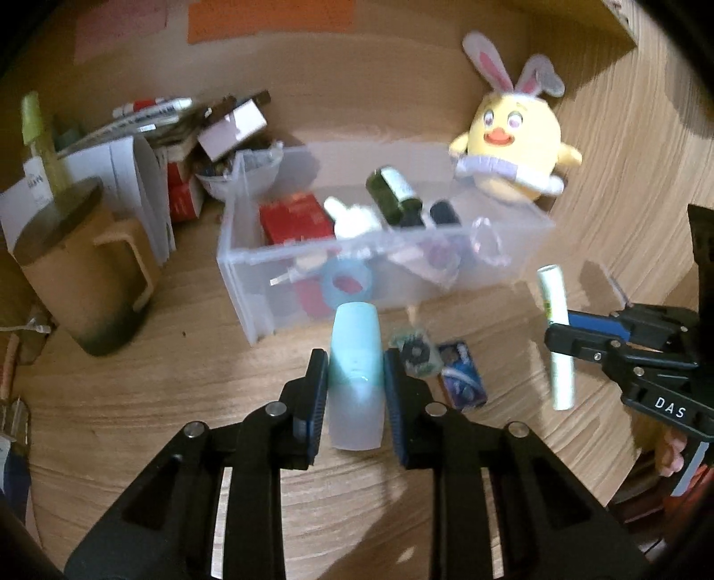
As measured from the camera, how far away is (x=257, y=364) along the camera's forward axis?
16.8 centimetres

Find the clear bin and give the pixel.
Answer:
(250, 250)

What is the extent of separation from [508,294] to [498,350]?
0.226ft

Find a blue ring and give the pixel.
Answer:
[346, 278]

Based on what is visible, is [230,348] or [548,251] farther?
[548,251]

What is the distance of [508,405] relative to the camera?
15.6 cm

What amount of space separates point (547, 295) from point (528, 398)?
79mm

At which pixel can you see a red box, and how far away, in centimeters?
(297, 219), 23.5 centimeters

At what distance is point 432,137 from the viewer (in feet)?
1.27

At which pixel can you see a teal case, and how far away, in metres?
(355, 374), 0.112 metres

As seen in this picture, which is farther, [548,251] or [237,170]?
[548,251]

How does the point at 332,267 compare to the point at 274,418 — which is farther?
the point at 332,267

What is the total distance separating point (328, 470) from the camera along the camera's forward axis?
12.6cm

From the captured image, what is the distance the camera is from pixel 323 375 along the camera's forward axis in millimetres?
103

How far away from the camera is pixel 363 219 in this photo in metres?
0.21

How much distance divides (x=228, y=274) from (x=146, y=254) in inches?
2.78

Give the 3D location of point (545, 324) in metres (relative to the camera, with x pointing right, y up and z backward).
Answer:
(0.175, -0.033, -0.209)

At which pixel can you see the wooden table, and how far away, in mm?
(178, 400), 140 mm

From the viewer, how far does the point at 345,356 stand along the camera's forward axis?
11.8 centimetres

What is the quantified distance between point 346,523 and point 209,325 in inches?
6.38

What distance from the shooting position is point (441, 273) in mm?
192

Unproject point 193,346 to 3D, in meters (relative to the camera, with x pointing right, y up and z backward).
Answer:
(-0.118, -0.042, -0.170)

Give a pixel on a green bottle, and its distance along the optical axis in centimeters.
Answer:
(393,194), 24.8 centimeters
